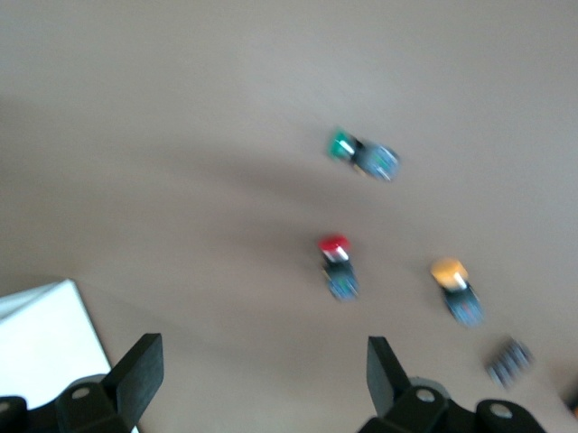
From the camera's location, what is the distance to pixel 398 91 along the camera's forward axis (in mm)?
419

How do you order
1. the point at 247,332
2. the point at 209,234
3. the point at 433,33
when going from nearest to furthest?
the point at 433,33, the point at 209,234, the point at 247,332

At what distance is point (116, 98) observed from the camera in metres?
0.436

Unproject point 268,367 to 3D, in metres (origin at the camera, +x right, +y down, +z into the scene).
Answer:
(-0.034, 0.226, 0.526)

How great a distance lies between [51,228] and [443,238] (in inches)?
21.23

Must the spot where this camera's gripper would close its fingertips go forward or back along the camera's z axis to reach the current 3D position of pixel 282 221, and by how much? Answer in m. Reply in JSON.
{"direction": "forward", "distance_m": 0.303}

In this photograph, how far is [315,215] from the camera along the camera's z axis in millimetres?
463

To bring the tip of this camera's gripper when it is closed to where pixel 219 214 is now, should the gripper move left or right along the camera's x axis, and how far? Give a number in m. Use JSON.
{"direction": "left", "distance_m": 0.086}

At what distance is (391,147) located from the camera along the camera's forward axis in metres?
0.436

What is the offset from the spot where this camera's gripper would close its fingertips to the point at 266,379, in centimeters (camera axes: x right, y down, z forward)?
(-2.6, 18.7, 36.7)

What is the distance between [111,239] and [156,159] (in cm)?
13.4

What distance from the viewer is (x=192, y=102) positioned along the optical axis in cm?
43.3

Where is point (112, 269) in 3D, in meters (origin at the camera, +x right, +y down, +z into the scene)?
(-0.255, 0.073, 0.496)

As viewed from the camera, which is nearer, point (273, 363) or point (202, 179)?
point (202, 179)

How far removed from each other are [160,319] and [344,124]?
1.245 ft

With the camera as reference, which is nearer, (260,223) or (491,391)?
(260,223)

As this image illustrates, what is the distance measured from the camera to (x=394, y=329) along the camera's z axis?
1.641 feet

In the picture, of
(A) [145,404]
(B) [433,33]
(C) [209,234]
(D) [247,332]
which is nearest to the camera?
(A) [145,404]

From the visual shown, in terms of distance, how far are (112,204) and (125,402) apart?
40.8 centimetres

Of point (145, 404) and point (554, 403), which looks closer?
point (145, 404)

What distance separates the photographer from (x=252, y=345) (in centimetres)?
51.7

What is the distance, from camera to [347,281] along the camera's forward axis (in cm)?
45.8

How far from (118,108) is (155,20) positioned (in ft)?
0.380

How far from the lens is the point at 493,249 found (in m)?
0.464

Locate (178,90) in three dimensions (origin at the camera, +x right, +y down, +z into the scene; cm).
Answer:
(-13.9, -15.7, 43.0)

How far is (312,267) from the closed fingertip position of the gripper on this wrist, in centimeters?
32.0

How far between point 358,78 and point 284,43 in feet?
0.319
